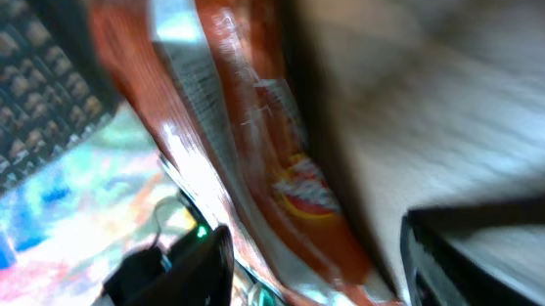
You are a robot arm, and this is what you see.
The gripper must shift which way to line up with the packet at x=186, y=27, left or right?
left

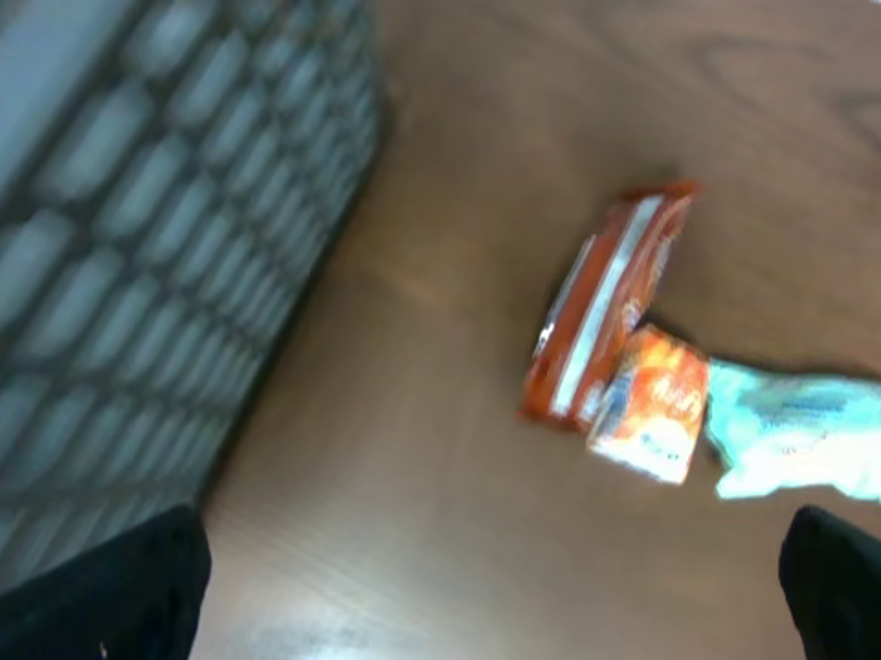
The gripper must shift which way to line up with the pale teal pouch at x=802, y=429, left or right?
right

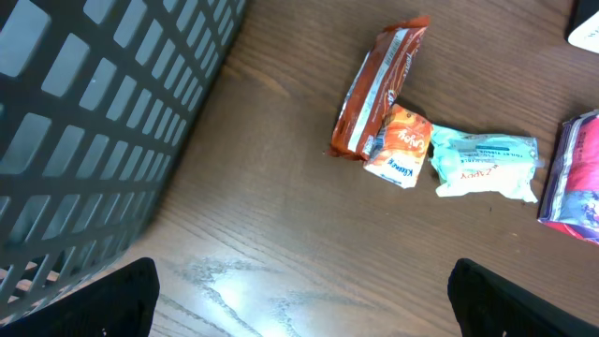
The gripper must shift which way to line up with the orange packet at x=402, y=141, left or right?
right

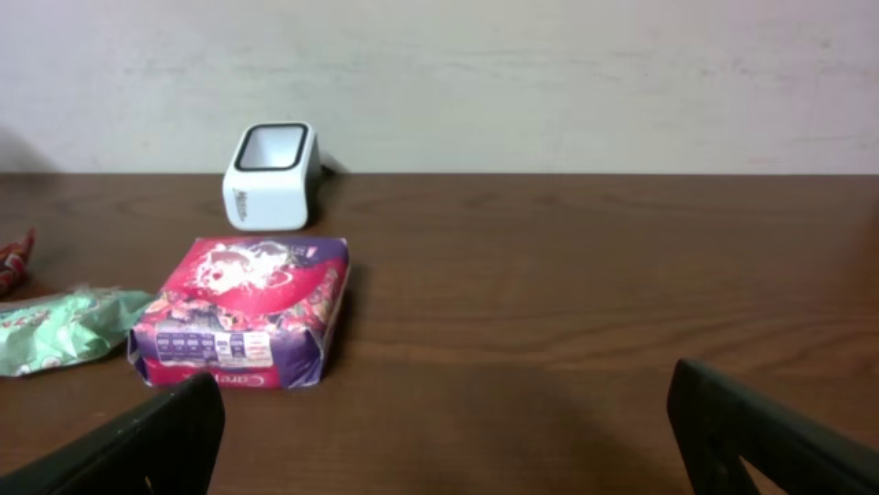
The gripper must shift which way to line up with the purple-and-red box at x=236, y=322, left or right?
left

